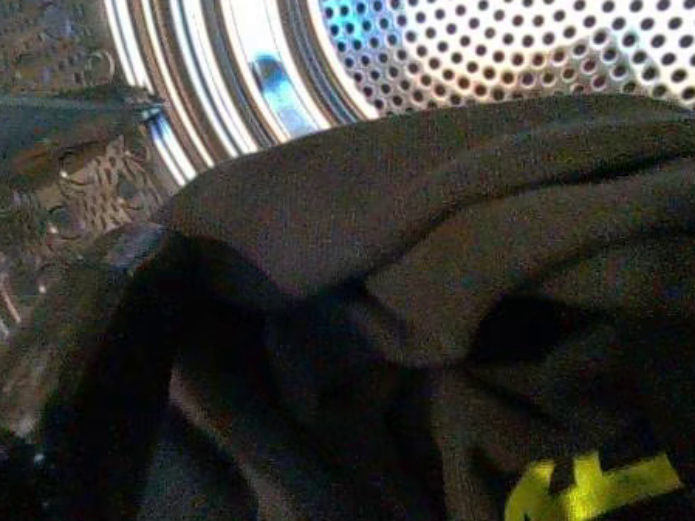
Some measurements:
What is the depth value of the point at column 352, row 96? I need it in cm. About 46.9 centimeters.
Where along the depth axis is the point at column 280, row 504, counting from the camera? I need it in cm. Its depth is about 8.5 centimeters.
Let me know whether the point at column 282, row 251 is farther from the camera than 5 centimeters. Yes.
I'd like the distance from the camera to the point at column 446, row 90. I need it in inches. About 17.7 inches from the camera.
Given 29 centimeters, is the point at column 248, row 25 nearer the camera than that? No.
